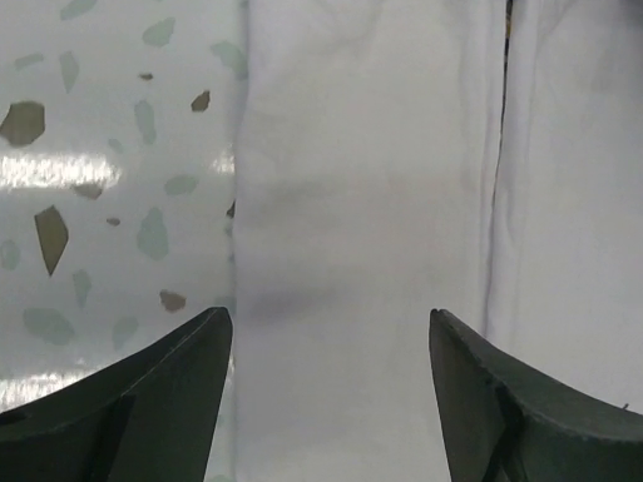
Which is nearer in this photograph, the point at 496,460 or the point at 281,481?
the point at 496,460

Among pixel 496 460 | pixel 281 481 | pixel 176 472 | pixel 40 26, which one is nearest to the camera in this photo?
pixel 496 460

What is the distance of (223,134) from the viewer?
0.210 metres

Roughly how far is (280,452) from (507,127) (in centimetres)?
19.2

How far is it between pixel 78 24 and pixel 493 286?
0.716 ft

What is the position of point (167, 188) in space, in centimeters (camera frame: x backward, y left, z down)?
(-20.8, 6.4, -2.2)

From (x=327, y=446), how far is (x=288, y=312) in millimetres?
69

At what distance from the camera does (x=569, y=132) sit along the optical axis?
0.811ft

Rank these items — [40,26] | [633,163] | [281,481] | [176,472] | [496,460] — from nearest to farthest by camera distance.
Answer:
[496,460] → [176,472] → [40,26] → [281,481] → [633,163]

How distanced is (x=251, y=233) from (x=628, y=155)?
0.209 m

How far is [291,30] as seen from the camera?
0.212 m

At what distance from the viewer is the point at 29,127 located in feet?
0.639

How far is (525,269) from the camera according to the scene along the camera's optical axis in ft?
0.817

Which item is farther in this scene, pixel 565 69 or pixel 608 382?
pixel 608 382

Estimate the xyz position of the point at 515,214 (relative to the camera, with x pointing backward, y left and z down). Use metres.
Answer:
(-0.245, -0.100, -0.014)

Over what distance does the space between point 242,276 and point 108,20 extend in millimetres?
116

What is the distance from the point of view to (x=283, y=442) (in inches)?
8.98

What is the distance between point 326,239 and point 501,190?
0.094m

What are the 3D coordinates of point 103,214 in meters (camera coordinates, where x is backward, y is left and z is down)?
(-0.203, 0.088, -0.011)

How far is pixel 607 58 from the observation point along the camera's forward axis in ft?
0.812

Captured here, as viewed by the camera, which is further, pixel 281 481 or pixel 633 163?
pixel 633 163

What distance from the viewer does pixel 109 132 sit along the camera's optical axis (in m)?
0.201

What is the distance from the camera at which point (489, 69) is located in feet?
0.767
